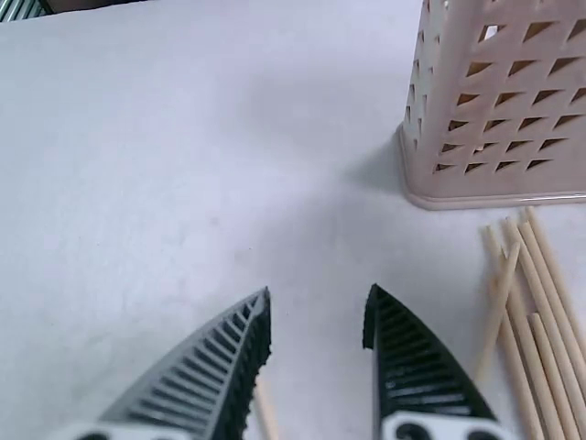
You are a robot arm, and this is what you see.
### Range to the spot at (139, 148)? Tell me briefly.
It's roughly 32.4 cm from the lens.

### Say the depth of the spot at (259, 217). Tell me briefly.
It's about 27.9 cm away.

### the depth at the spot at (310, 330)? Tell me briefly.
Approximately 23.6 cm.

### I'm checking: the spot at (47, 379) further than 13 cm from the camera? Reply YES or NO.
YES.

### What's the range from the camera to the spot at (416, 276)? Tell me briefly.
24.7 cm.

